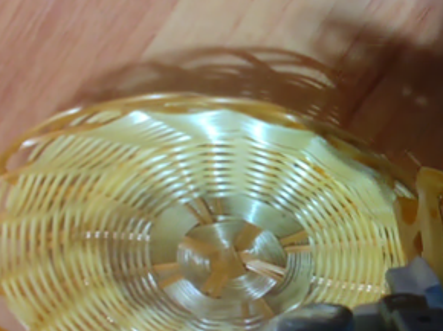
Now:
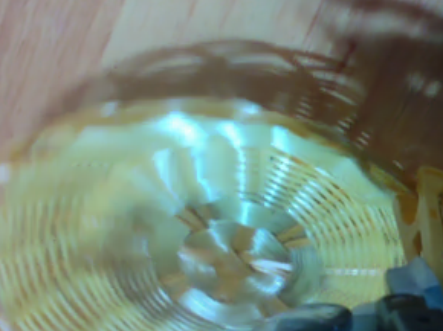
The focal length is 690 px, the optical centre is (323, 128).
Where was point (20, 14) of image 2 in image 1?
[70, 6]
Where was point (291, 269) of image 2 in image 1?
[284, 273]
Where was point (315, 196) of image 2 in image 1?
[327, 206]
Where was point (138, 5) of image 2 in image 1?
[187, 13]
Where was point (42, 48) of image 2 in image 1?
[84, 40]
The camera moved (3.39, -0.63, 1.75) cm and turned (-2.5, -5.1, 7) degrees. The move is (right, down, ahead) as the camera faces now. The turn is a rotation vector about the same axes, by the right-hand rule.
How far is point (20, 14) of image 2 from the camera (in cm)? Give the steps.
Match in image 1: (70, 6)
Lens distortion: small
Without the rotation = (70, 6) rotated by (2.5, 5.1, -7) degrees = (122, 6)
Disparity in x = 122 - 20 = 102 px
Pixels from centre = 122 - 323 = -201 px
Depth = (focal length · move right - pixels from centre · move ahead) / disparity = (690 · 3.39 - (-201) · 1.75) / 102 = (2339.1 - (-351.75)) / 102 = 2690.85 / 102 = 26.4 cm
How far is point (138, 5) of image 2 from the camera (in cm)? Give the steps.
Match in image 1: (187, 13)
Lens distortion: small
Without the rotation = (187, 13) rotated by (2.5, 5.1, -7) degrees = (234, -3)
Disparity in x = 234 - 138 = 96 px
Pixels from centre = 234 - 323 = -89 px
Depth = (focal length · move right - pixels from centre · move ahead) / disparity = (690 · 3.39 - (-89) · 1.75) / 96 = (2339.1 - (-155.75)) / 96 = 2494.85 / 96 = 26.0 cm
